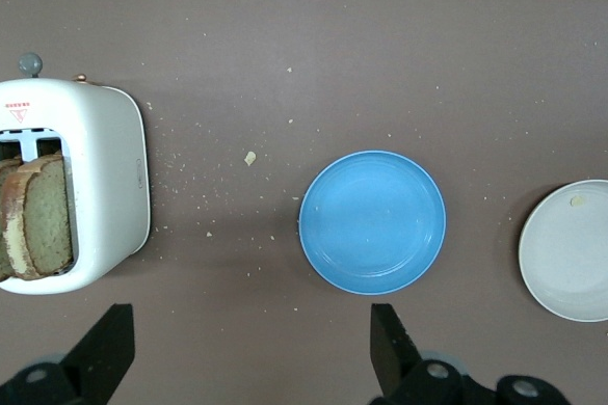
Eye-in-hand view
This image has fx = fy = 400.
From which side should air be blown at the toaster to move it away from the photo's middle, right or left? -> right
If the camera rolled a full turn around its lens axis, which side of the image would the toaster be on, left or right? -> left
